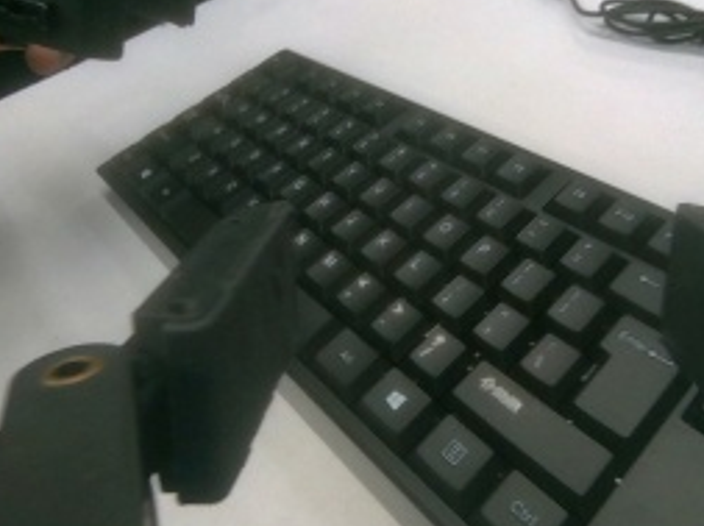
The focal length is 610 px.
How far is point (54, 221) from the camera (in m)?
0.313
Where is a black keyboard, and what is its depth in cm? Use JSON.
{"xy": [485, 363], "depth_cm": 18.0}
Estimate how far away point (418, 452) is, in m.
0.165
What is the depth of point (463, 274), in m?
0.210
